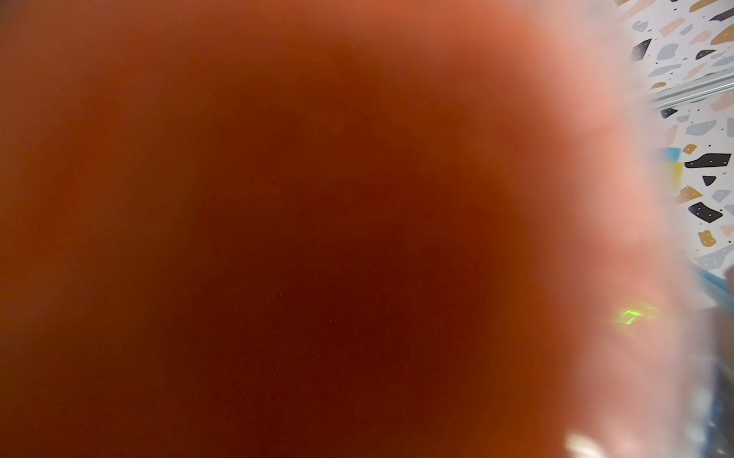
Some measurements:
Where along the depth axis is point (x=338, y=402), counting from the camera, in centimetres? 5.5 cm.
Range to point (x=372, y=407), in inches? 2.2 in.
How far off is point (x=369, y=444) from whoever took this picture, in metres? 0.057 m.
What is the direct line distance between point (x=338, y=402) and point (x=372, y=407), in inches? 0.3 in.
